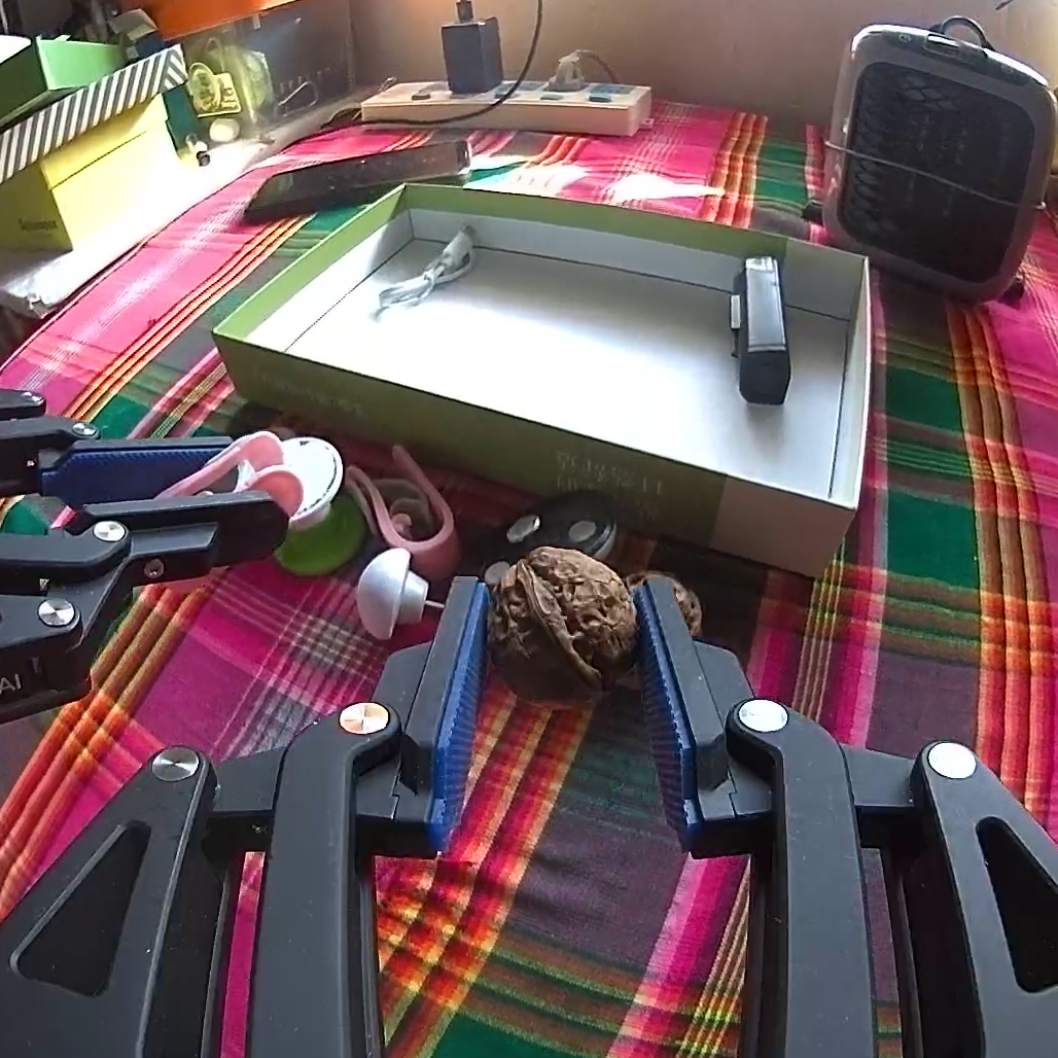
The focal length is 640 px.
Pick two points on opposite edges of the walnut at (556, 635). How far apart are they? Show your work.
True size ~ 2.9 cm
Opposite edges: (549, 703), (566, 547)
Apparent size = sqrt((566 - 549)**2 + (703 - 547)**2) = 157 px
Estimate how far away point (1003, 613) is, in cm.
16.4
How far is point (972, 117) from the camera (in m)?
0.220
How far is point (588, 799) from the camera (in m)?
0.141
